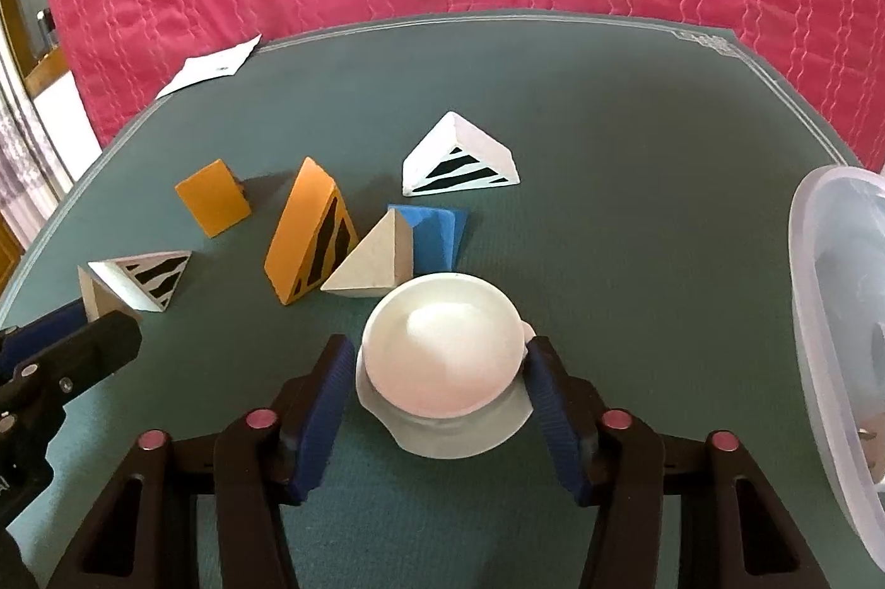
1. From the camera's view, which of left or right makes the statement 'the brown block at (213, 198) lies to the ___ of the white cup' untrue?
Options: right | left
right
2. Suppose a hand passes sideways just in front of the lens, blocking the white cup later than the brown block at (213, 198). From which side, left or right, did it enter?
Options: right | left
left
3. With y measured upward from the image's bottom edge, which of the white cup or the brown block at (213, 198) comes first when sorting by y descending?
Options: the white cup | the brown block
the brown block
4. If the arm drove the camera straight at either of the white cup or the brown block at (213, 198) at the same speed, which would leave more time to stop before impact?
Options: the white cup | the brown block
the brown block
